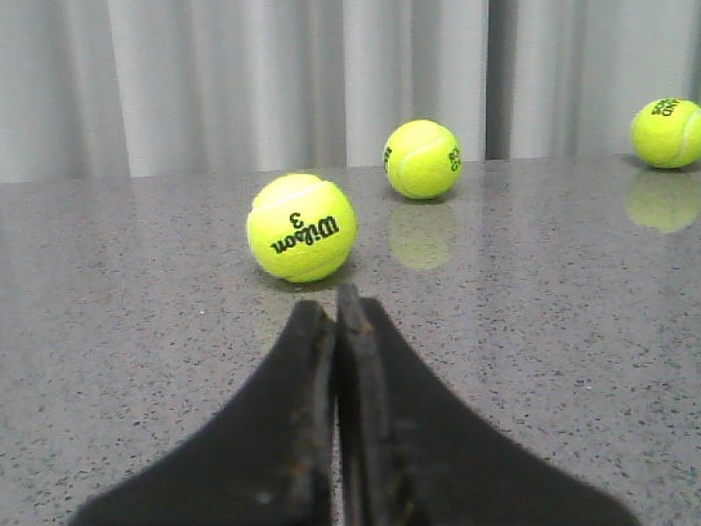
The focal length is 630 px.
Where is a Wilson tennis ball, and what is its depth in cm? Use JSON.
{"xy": [672, 132], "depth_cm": 57.2}
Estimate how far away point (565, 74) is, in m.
0.676
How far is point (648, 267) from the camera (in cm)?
39.7
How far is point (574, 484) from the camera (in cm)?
6.1
